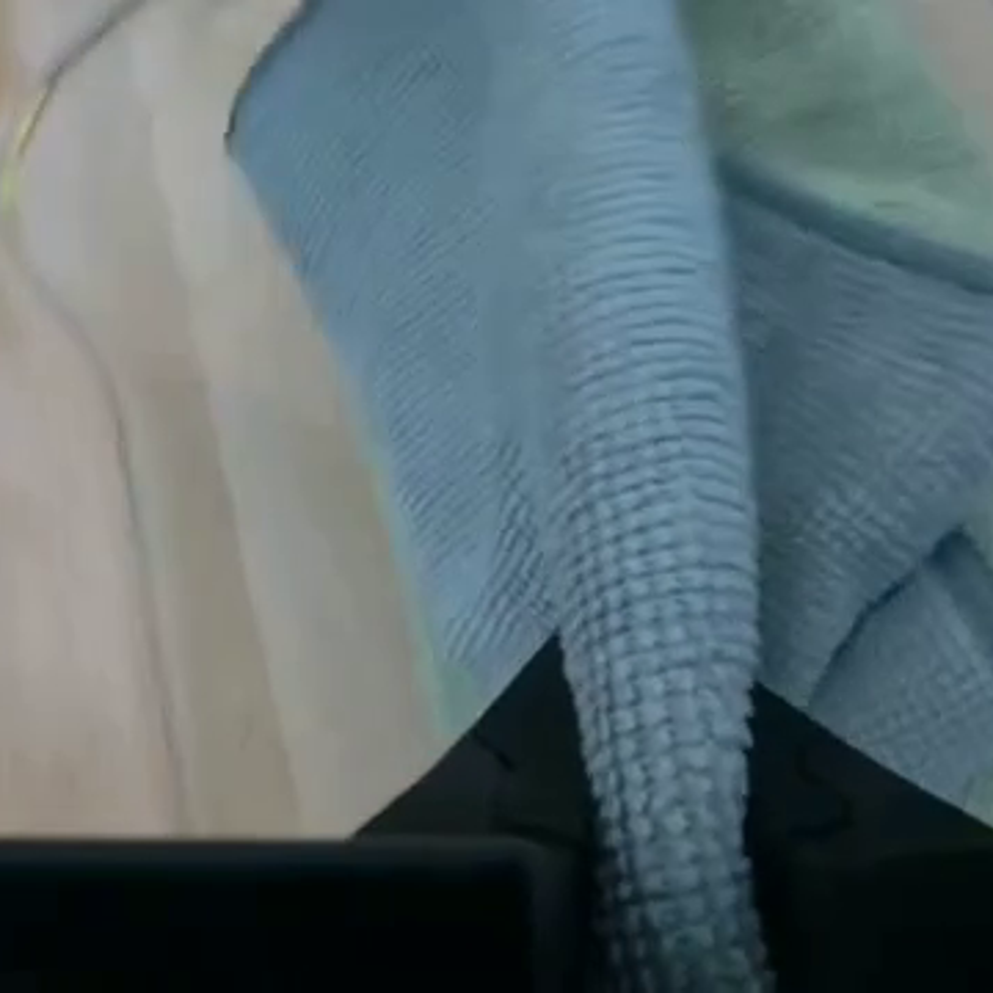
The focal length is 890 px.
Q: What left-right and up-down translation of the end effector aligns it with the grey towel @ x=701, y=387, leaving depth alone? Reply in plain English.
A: Slide 0.3 in right and 1.4 in up.
